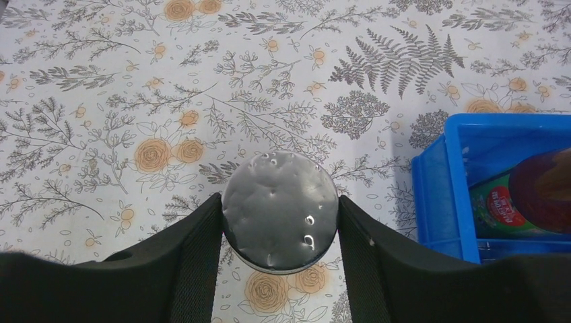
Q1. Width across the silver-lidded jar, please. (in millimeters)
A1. 52 mm.

